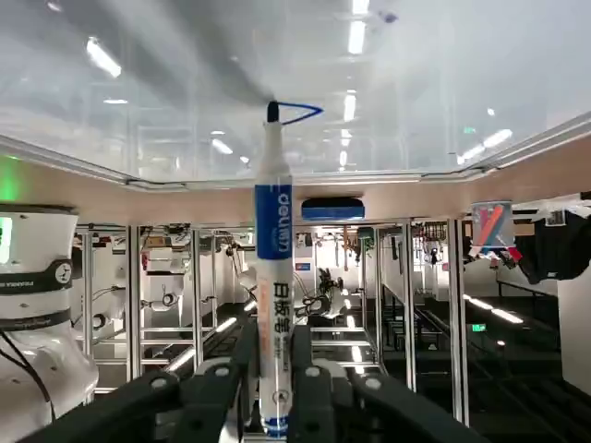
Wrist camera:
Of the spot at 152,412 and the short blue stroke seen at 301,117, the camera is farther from the short blue stroke seen at 301,117.
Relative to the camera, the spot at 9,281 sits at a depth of 0.597m.
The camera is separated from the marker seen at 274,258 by 0.126m.
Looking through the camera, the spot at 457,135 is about 0.190m away.
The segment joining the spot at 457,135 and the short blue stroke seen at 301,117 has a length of 0.090m.
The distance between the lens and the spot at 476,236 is 0.817m.
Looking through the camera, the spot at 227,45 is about 0.095m away.
